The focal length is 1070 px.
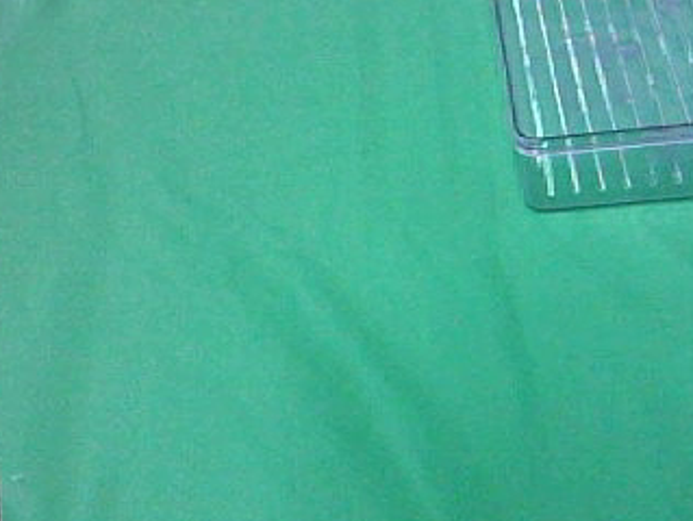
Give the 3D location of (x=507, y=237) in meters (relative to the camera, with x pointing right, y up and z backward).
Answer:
(0.067, 0.009, -0.445)

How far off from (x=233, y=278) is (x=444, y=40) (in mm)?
167

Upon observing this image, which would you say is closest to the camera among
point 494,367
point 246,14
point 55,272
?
point 494,367

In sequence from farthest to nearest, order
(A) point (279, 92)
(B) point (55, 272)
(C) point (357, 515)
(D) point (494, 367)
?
(A) point (279, 92) > (B) point (55, 272) > (D) point (494, 367) > (C) point (357, 515)

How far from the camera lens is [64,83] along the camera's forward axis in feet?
1.743

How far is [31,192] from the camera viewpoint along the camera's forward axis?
1.607 ft

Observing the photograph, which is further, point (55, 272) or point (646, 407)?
point (55, 272)

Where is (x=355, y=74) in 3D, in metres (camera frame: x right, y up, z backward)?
(0.004, 0.090, -0.514)

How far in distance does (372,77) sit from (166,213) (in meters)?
0.120

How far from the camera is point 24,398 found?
1.394 feet

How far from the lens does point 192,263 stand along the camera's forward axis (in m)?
0.455

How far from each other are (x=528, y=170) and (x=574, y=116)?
43 mm

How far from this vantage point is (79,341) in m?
0.437

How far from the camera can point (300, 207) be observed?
467 mm

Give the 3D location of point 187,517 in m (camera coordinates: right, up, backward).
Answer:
(-0.055, -0.090, -0.388)

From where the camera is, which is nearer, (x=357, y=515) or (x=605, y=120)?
(x=357, y=515)

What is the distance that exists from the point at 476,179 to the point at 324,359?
0.109 meters

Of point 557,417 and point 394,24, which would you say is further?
point 394,24

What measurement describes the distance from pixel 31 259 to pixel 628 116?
269 mm

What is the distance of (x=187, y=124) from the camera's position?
0.505 m

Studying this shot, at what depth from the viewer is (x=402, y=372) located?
0.411 metres

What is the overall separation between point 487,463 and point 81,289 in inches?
7.24

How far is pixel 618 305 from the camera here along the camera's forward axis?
41.8 centimetres
